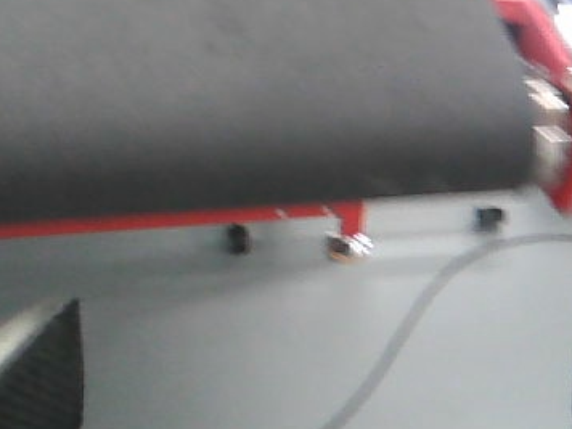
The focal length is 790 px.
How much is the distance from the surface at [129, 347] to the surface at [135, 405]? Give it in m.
0.11
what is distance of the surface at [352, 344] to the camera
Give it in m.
1.37
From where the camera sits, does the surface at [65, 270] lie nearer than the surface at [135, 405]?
no
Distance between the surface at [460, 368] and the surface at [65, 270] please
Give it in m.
0.72
